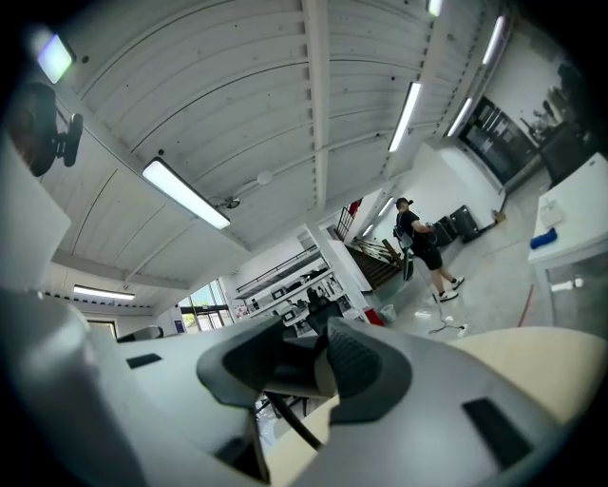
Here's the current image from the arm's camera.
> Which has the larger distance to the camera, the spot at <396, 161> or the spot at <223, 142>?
the spot at <396, 161>
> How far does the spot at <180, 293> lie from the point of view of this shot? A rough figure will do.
approximately 2.8 m
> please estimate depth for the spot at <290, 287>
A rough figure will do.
approximately 2.5 m
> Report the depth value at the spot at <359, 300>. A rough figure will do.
approximately 2.4 m
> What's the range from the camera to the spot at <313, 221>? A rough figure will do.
approximately 3.1 m
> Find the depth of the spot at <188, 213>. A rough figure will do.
approximately 1.4 m
